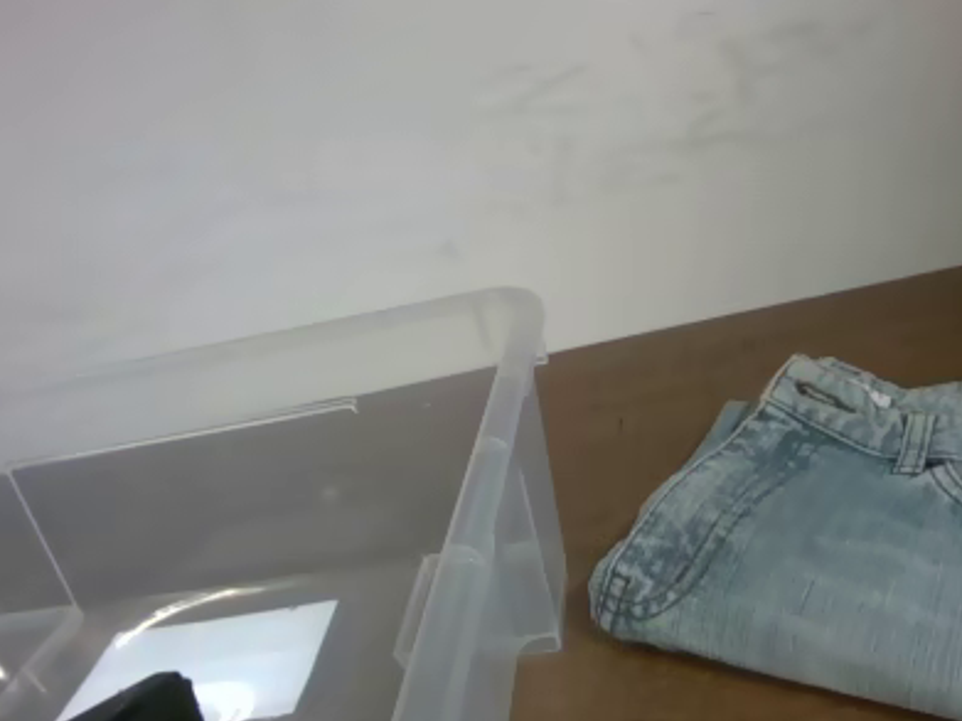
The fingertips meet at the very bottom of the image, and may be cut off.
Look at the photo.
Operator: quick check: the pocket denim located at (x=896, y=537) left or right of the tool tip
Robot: Right.
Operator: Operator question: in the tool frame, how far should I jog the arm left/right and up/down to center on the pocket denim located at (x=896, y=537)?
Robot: Right by 12.1 centimetres, then down by 9.7 centimetres.
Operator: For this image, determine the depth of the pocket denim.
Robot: 30.7 centimetres.
